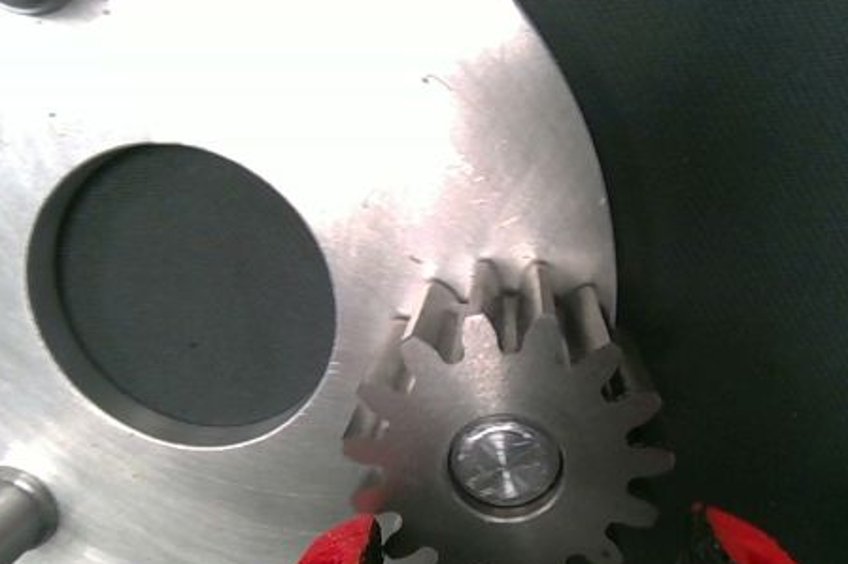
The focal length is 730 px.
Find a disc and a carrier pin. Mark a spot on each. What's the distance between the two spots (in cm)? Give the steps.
Disc: pixel (333, 66), depth ≈ 10.0 cm
Carrier pin: pixel (505, 461), depth ≈ 9.2 cm
Gap across the image ≈ 5.8 cm
Depth gap = 10.0 − 9.2 = 0.8 cm
Straight-line distance = √(gap across the image² + depth gap²) = √(5.8² + 0.8²) = 5.9 cm
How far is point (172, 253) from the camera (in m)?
0.117
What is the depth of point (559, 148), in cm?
10.4
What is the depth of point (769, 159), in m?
0.109
